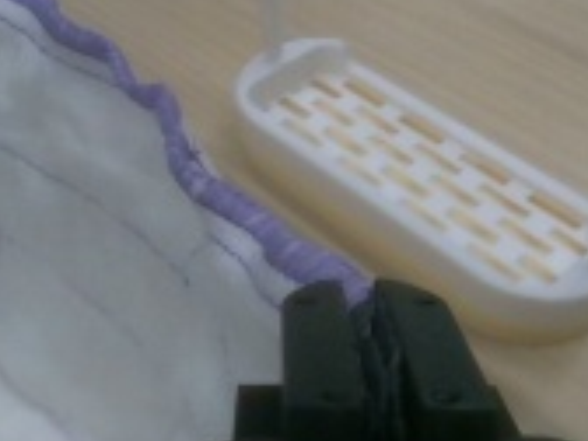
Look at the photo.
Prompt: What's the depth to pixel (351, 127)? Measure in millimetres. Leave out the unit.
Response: 309

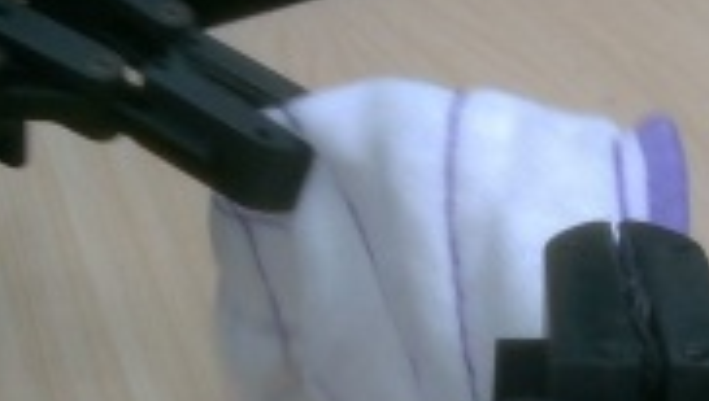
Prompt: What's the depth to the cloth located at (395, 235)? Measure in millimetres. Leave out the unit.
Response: 193

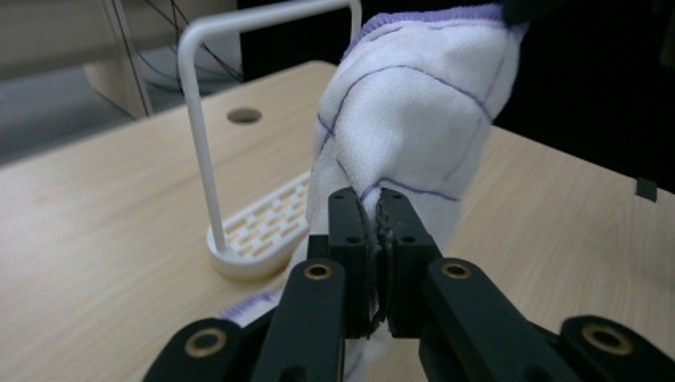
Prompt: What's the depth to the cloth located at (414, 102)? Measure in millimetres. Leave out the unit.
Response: 130

